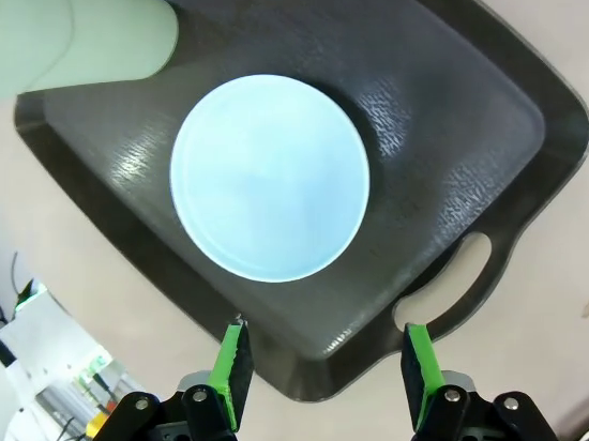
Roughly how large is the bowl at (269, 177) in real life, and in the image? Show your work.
True size ≈ 11.4 cm
Edges: (269, 75), (269, 282)
Size in pixels = 282 − 75 = 207 px
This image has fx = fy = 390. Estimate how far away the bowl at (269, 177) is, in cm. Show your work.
Depth = focal length × true size / size in pixels = 390 × 11.4 / 207 = 21.5 cm
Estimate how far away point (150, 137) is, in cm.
27.3
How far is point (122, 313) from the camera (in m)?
0.34
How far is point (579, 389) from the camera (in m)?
0.25
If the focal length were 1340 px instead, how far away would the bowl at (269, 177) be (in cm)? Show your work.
Depth = focal length × true size / size in pixels = 1340 × 11.4 / 207 = 73.8 cm
